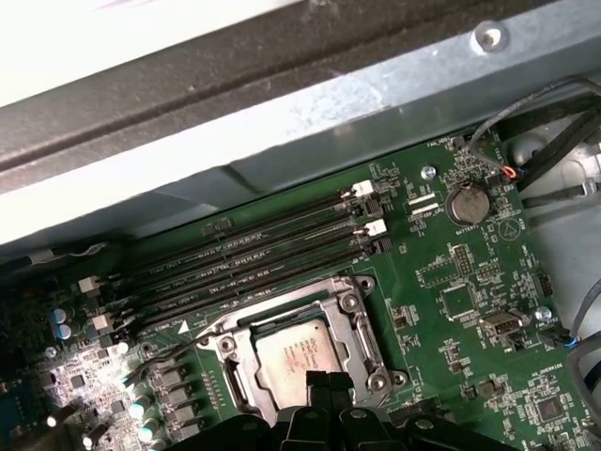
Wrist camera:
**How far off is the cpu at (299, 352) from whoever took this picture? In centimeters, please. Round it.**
It's roughly 20 centimeters from the lens.

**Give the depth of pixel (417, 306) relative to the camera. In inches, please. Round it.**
Roughly 8 inches.

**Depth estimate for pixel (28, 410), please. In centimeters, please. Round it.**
That's 20 centimeters.

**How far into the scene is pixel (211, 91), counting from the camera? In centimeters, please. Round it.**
I'd say 5 centimeters.

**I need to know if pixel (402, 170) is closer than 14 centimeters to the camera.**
No.

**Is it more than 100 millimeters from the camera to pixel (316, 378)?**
Yes.

